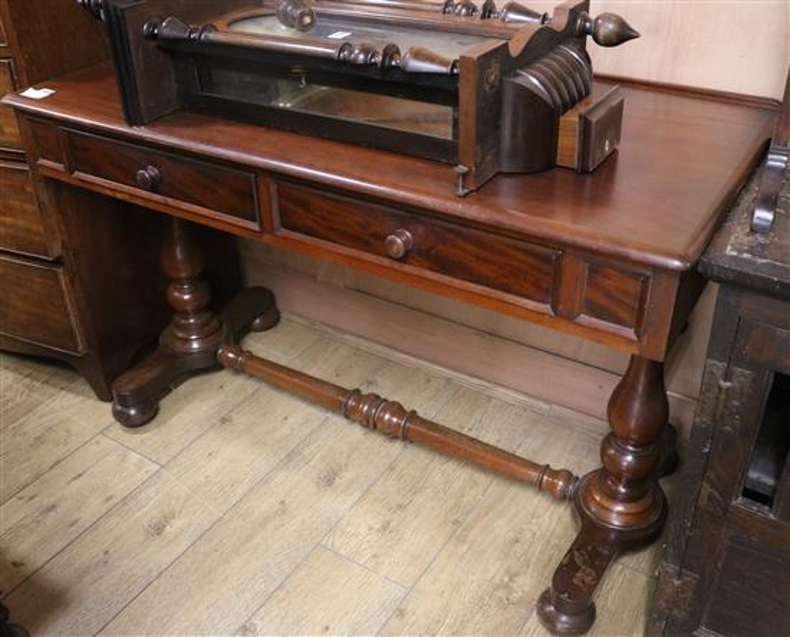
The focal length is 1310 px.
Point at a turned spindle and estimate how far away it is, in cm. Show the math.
Pixel: (401, 423)
Edges: (220, 351), (570, 489)
Apparent span = √((570 - 220)² + (489 - 351)²) = 376 px
Real span ≈ 71.1 cm
Distance from the camera = focal length · real span / apparent span = 1310 · 71.1 / 376 = 247.7 cm
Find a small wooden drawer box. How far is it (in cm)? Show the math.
Pixel: (418, 240)
Edges: (277, 203), (550, 278)
Apparent span = √((550 - 277)² + (278 - 203)²) = 283 px
Real span ≈ 42.8 cm
Distance from the camera = focal length · real span / apparent span = 1310 · 42.8 / 283 = 198.1 cm
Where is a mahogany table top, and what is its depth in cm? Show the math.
Pixel: (552, 203)
Edges: (6, 99), (736, 186)
Apparent span = √((736 - 6)² + (186 - 99)²) = 735 px
Real span ≈ 110.2 cm
Distance from the camera = focal length · real span / apparent span = 1310 · 110.2 / 735 = 196.4 cm
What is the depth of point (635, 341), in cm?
186.6
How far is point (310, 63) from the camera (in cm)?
201.2
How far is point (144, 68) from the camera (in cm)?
212.3
